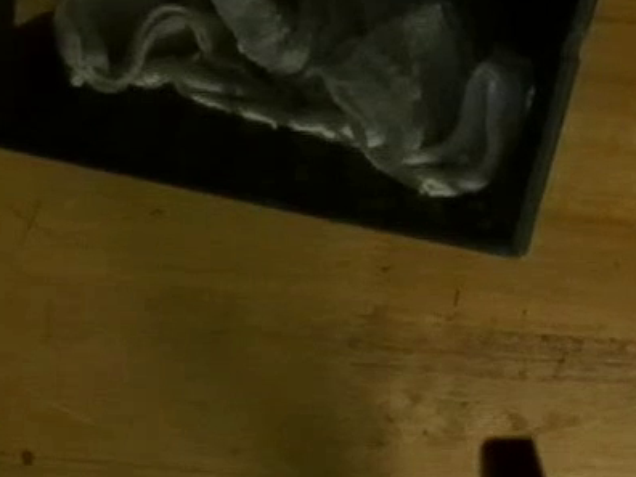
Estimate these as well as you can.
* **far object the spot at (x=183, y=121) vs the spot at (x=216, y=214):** the spot at (x=216, y=214)
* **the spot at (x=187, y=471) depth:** 0.448 m
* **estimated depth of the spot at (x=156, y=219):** 0.420 m
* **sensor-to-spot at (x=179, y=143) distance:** 0.352 m
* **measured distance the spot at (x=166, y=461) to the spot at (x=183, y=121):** 0.151 m
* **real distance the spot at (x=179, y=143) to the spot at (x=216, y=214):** 0.070 m
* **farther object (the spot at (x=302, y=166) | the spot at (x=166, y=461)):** the spot at (x=166, y=461)
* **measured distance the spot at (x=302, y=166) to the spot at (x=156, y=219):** 0.083 m
